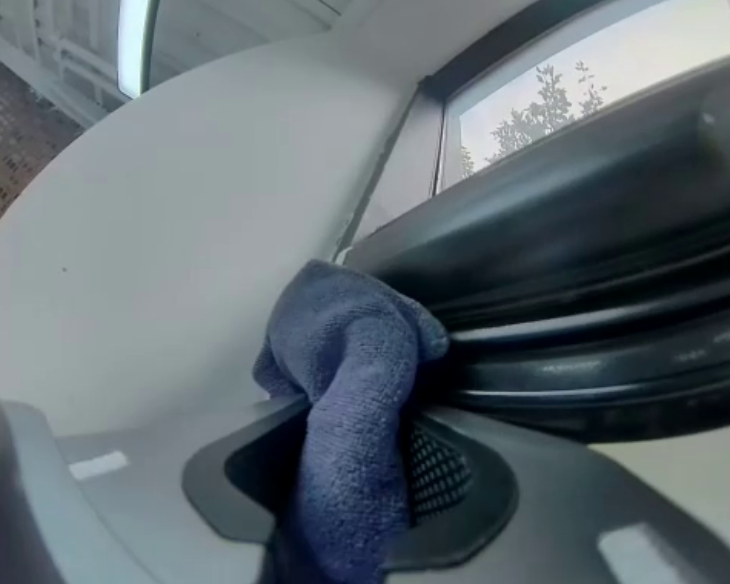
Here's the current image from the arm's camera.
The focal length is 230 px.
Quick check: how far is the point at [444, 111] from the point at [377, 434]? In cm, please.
76.0 centimeters
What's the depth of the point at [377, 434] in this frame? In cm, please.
7.2 centimeters
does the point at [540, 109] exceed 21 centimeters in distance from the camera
yep
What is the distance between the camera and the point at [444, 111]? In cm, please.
53.9 centimeters
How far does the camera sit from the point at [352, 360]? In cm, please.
8.0 centimeters
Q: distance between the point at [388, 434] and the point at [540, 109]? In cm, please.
65.2 centimeters
